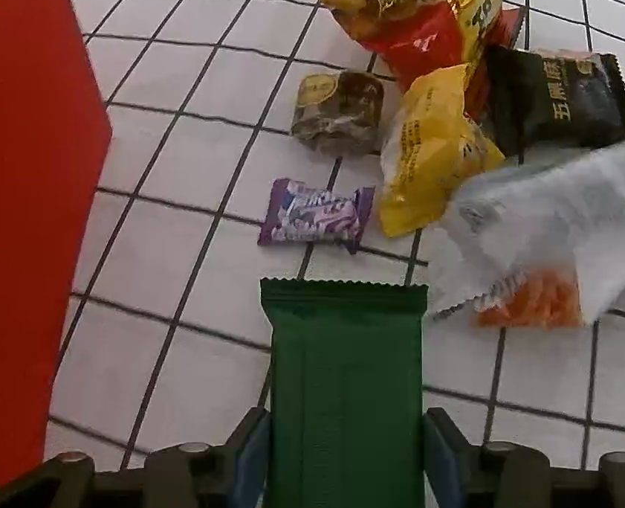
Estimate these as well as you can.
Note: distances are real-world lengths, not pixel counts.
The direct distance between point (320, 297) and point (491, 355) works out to 68 millimetres.
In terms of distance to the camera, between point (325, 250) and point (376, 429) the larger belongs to point (325, 250).
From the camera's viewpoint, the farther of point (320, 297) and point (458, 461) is point (320, 297).
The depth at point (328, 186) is 222 millimetres.
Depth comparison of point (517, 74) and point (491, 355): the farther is point (517, 74).
